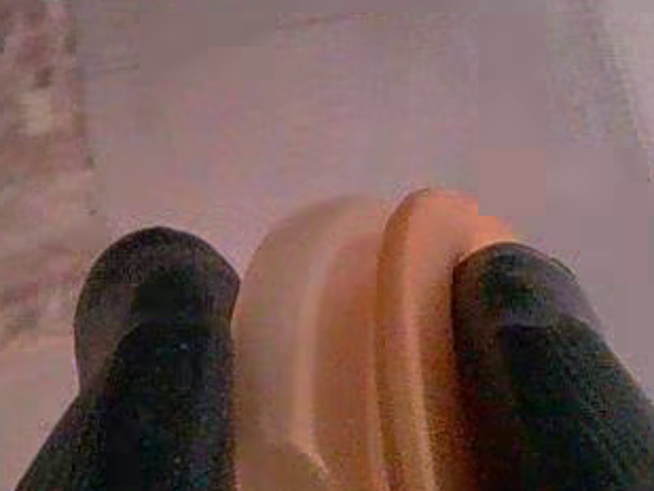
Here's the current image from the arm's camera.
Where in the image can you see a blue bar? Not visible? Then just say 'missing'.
missing
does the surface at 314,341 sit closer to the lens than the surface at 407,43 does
Yes.
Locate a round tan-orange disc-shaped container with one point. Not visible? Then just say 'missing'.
337,464
